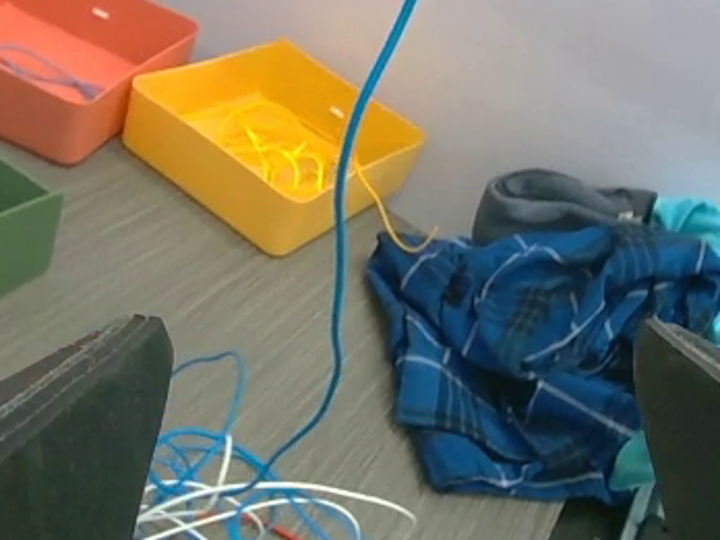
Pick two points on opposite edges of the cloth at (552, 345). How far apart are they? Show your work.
Actual size ≈ 19.3 cm
Edges: (547, 231), (559, 498)
Size in the image = √((559 - 547)² + (498 - 231)²) = 267 px
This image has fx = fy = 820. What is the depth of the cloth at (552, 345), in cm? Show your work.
Depth = focal length · actual size / size in the image = 820 · 19.3 / 267 = 59.3 cm
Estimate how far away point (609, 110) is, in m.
0.69
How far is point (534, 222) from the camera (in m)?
0.63
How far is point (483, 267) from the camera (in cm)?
61.8
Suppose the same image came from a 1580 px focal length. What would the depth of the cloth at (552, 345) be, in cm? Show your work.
Depth = focal length · actual size / size in the image = 1580 · 19.3 / 267 = 114.2 cm
